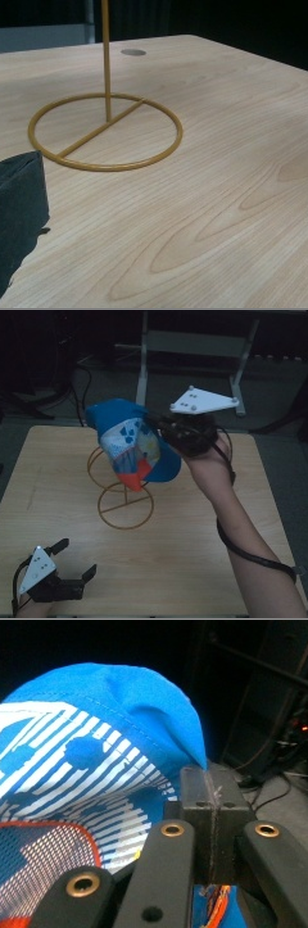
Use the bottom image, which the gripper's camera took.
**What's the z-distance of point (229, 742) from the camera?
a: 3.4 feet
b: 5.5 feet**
b

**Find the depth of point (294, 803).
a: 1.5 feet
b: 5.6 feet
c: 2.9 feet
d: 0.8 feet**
b

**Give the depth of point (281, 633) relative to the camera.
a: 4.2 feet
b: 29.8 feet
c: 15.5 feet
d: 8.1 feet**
a

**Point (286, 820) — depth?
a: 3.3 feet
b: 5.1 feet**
b

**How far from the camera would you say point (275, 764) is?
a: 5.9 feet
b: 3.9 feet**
a

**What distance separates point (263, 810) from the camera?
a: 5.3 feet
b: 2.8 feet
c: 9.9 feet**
a

